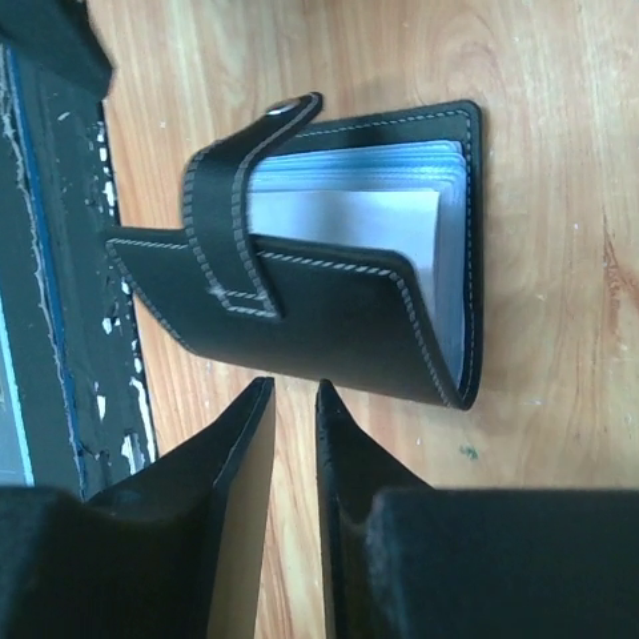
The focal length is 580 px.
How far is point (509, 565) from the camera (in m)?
0.031
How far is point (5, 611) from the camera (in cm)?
3.0
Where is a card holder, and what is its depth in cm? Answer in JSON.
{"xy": [297, 285], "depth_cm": 13.9}
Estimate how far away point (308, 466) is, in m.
0.216
